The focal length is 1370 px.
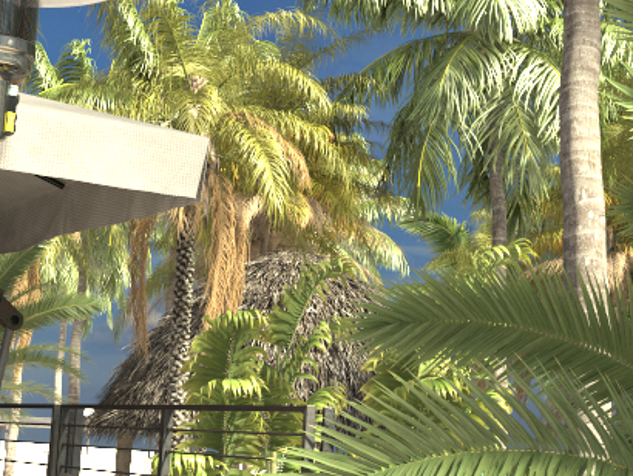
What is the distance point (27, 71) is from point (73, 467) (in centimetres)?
180

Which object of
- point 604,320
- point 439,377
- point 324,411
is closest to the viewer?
point 324,411

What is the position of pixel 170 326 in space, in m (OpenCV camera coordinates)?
(-2.52, 1.53, 23.63)

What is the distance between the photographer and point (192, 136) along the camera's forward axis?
449 centimetres

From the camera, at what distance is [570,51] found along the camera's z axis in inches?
475

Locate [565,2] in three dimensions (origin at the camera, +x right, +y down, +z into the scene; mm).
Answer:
(2232, -2109, 12254)

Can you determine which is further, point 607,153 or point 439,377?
point 607,153

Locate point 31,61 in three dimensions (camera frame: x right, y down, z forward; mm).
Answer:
(-766, -476, 3668)

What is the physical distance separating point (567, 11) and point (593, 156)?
1.40 meters

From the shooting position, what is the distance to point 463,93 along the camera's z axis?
26976 mm

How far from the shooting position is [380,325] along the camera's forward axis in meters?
5.17

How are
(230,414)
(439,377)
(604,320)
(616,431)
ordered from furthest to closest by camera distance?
(230,414), (439,377), (604,320), (616,431)

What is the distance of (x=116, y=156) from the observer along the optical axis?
4.33 metres

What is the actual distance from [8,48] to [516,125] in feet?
91.3

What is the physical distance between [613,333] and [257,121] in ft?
55.4

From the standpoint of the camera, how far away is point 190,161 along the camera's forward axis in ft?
14.7

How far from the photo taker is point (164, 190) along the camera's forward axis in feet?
14.5

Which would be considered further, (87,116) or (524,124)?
(524,124)

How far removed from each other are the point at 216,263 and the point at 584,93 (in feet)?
32.4

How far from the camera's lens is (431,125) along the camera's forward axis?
28709 millimetres

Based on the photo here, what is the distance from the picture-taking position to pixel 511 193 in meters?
31.4

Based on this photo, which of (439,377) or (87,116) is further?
(439,377)

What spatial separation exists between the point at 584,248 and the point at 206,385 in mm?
3970
